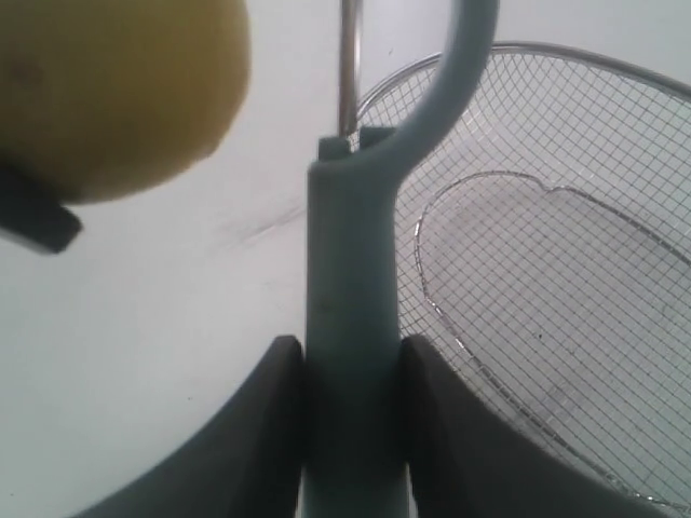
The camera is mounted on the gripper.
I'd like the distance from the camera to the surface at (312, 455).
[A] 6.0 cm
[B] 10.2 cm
[B] 10.2 cm

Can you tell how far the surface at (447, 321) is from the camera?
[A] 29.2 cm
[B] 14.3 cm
[A] 29.2 cm

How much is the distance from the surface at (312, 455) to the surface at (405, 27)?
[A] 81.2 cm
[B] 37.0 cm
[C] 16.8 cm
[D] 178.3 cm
[B] 37.0 cm

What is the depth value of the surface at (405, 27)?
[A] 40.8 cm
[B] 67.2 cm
[A] 40.8 cm

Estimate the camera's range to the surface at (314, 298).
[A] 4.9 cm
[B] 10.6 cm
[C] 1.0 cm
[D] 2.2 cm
[B] 10.6 cm

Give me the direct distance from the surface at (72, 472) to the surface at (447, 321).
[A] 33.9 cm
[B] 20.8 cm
[B] 20.8 cm

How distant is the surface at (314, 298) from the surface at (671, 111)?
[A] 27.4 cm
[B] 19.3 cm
[A] 27.4 cm

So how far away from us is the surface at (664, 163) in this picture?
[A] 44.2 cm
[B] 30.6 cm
[B] 30.6 cm

